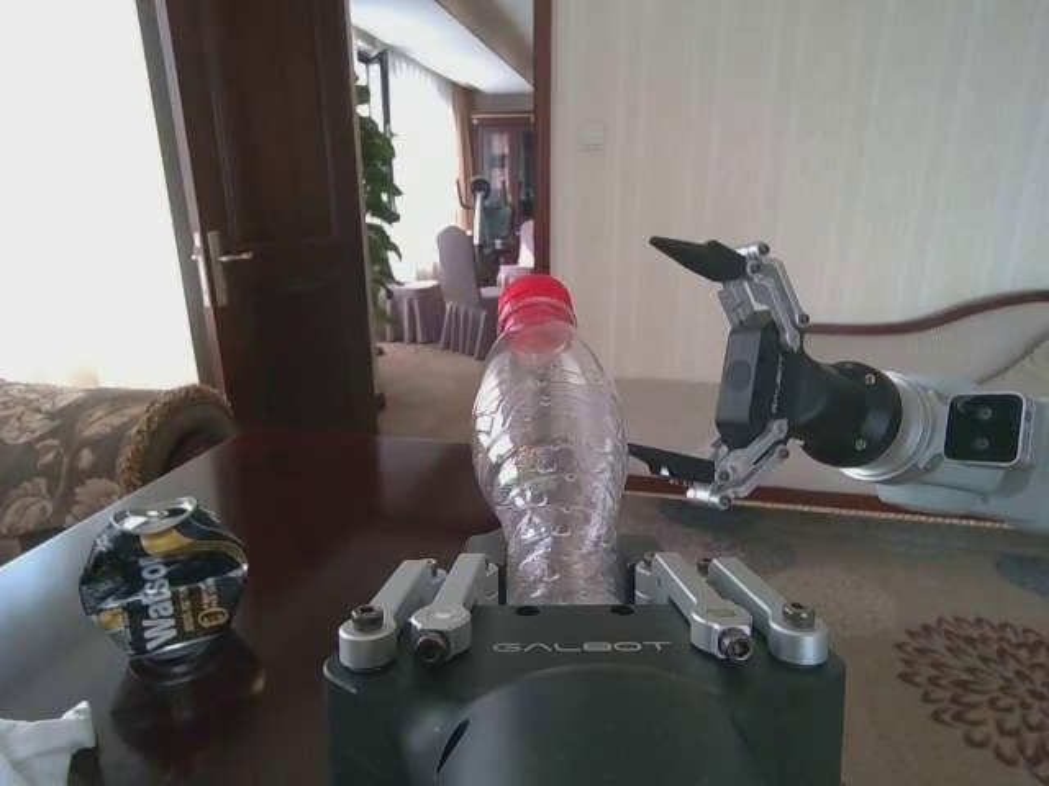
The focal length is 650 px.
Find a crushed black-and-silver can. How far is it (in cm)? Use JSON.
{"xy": [163, 578], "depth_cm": 43.9}
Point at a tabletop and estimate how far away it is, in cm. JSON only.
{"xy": [326, 508], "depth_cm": 66.7}
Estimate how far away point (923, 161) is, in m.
2.229
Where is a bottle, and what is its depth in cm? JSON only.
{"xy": [549, 452], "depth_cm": 19.1}
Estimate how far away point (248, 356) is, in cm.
222.9
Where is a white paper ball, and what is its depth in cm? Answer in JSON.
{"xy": [36, 745], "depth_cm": 33.8}
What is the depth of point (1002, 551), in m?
2.020
